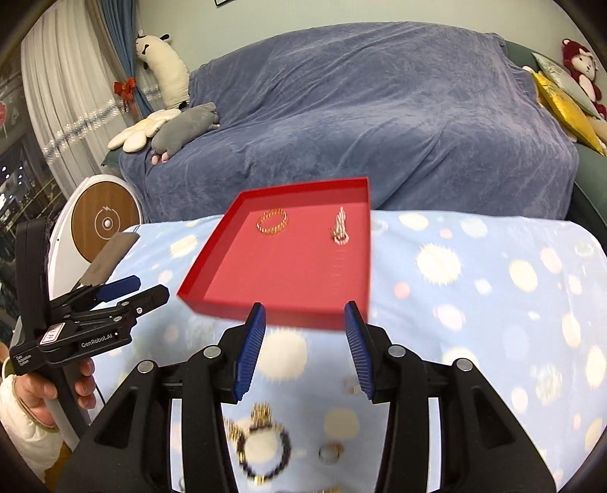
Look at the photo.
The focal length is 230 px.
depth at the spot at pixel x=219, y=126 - 120.6 centimeters
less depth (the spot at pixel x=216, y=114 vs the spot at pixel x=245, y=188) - The spot at pixel x=245, y=188
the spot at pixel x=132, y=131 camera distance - 100.7 centimeters
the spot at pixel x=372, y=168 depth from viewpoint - 71.0 centimeters
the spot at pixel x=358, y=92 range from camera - 87.5 centimeters
